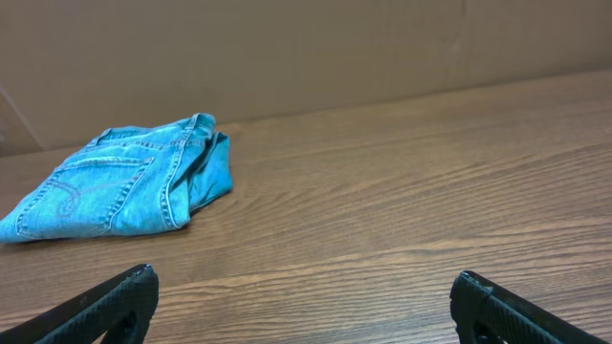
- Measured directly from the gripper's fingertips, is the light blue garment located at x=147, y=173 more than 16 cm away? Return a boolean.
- true
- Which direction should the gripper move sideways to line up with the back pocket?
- left
